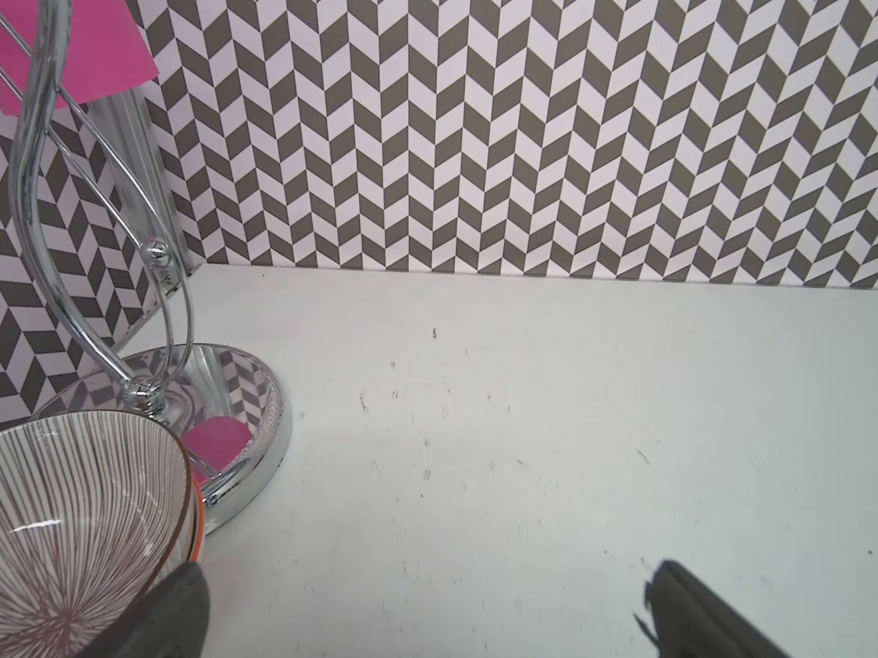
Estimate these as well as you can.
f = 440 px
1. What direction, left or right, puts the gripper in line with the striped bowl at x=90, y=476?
Left.
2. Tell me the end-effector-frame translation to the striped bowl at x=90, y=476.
17.2 centimetres to the left; 8.9 centimetres down; 11.6 centimetres forward.
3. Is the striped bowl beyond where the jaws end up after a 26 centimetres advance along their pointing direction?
No.
